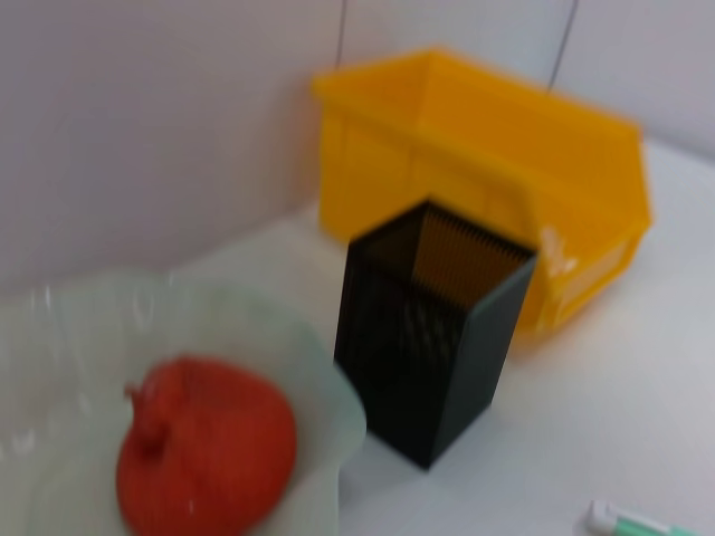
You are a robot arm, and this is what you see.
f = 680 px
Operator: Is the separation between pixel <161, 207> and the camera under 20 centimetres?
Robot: no
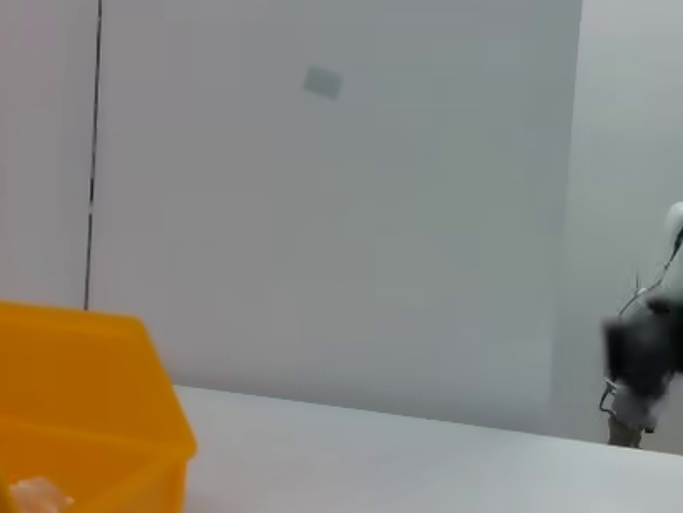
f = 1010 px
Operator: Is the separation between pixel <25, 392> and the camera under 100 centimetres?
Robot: yes
